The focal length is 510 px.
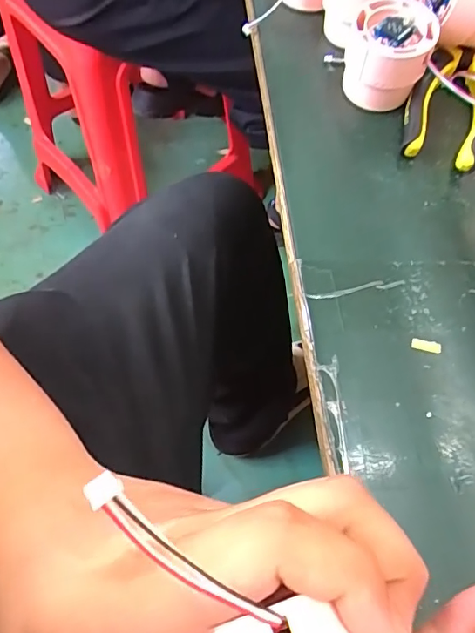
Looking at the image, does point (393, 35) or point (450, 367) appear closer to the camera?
point (450, 367)

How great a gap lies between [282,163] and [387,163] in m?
0.068

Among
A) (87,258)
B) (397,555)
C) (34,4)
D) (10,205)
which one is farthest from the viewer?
(10,205)

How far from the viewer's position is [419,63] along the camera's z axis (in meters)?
0.315

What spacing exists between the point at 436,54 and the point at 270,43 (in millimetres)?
118

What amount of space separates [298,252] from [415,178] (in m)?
0.096

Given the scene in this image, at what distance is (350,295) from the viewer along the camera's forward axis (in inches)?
11.39

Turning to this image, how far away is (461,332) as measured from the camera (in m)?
0.279

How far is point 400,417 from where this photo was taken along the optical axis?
10.21 inches

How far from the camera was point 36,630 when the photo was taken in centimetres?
14.4

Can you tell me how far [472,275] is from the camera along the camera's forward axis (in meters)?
0.294

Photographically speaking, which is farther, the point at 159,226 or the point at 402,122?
the point at 159,226

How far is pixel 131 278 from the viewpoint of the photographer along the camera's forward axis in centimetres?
46.8

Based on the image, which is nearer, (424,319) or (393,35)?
(424,319)

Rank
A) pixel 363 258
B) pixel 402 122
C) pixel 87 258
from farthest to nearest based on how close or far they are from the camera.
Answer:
pixel 87 258, pixel 402 122, pixel 363 258

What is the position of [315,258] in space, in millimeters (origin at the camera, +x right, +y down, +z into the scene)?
(46, -34, 299)

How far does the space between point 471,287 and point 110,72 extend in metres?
0.650

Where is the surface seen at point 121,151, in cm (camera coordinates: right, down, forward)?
(-20.3, -28.9, 88.7)

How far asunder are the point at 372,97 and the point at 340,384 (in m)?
0.195

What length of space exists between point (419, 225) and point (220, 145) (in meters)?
1.040

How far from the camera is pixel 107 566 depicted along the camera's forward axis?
0.149 metres

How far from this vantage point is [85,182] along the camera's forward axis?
1083 millimetres

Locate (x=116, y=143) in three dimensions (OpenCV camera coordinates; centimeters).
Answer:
(-21.0, -30.0, 87.8)
